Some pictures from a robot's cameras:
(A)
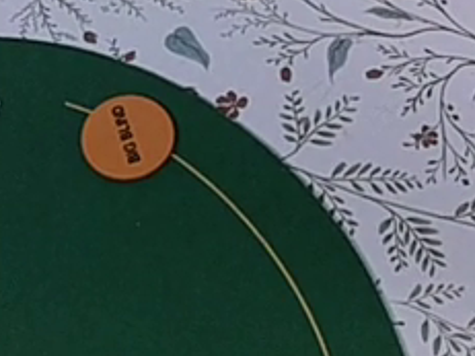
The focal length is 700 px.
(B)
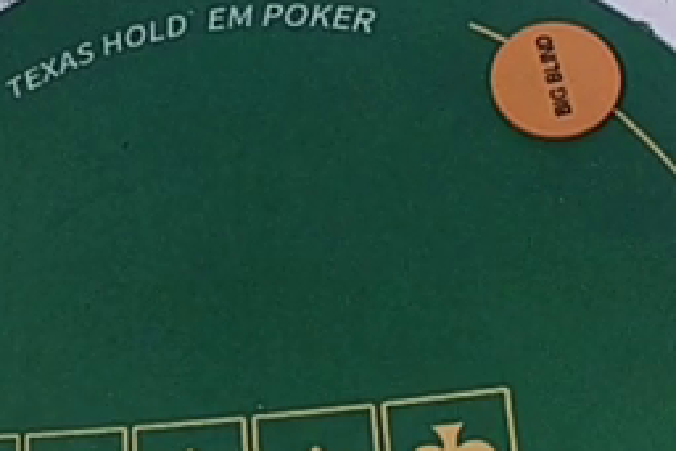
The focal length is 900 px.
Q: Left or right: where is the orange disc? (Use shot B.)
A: right
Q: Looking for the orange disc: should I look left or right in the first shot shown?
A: left
